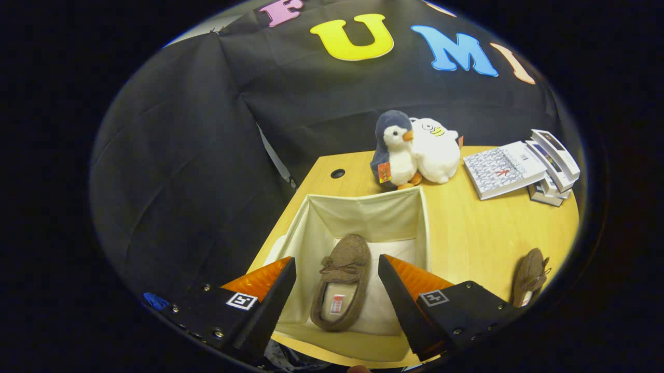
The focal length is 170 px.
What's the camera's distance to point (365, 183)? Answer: 52.0 centimetres.
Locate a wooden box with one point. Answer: There isn't a wooden box in this view.
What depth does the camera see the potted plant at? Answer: I can't find the potted plant in this picture.
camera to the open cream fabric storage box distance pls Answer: 26.8 centimetres.
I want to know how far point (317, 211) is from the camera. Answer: 29.3 centimetres.
